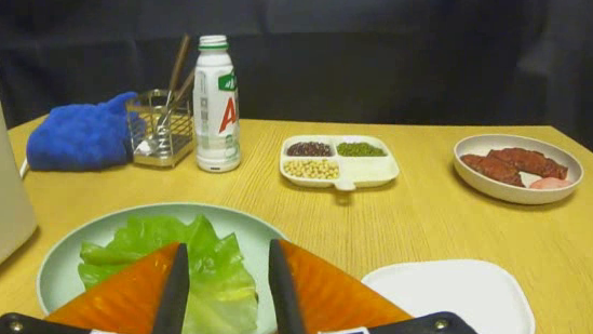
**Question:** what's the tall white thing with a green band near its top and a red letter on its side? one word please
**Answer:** bottle

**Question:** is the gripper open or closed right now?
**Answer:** it's open

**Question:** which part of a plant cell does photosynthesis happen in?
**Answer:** the chloroplasts

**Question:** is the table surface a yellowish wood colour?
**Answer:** yes, it is

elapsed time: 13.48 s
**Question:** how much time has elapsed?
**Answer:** 13.48 s have elapsed.

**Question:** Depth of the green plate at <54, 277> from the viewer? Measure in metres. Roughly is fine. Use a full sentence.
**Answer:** The green plate at <54, 277> appears at a camera distance of 0.22 metres.

